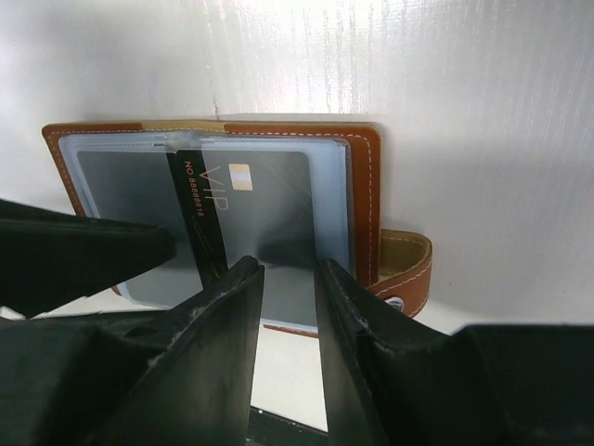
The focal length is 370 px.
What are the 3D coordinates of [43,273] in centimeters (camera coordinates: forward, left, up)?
(15.0, 10.5, -2.2)

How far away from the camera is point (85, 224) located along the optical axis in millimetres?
153

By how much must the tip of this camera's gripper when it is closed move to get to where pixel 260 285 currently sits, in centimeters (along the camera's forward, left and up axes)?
(-0.5, 1.1, -0.7)

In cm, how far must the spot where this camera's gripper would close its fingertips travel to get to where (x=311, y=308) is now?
2.9

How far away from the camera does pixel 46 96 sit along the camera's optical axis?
0.578ft

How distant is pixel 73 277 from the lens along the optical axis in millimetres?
157

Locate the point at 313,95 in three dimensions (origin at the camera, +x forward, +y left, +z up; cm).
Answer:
(12.5, -0.6, 4.3)

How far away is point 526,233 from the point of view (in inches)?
4.65

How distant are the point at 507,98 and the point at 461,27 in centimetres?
2.4

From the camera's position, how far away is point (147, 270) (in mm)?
170

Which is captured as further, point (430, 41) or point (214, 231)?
point (214, 231)

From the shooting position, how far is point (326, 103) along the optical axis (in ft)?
0.407

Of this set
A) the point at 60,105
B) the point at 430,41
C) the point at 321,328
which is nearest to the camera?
the point at 430,41

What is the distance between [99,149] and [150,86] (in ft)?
0.124

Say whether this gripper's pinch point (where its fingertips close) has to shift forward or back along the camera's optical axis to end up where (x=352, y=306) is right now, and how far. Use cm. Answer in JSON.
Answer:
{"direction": "back", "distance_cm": 5.9}

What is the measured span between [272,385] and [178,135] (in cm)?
15.5

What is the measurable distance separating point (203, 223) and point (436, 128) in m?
0.101

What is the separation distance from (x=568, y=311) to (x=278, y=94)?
12.6 cm

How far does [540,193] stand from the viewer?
111 millimetres

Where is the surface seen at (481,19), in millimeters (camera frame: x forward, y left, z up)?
(97, -50, 54)

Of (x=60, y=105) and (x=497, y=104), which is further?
(x=60, y=105)

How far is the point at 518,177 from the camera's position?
0.365ft

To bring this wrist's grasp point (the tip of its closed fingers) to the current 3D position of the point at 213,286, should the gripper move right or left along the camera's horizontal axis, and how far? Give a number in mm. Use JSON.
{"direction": "left", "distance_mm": 21}

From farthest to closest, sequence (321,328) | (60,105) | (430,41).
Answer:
(60,105), (321,328), (430,41)

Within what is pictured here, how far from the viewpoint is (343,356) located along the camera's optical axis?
0.251 feet

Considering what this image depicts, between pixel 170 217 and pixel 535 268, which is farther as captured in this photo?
pixel 170 217

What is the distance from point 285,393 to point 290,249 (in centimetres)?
11.4
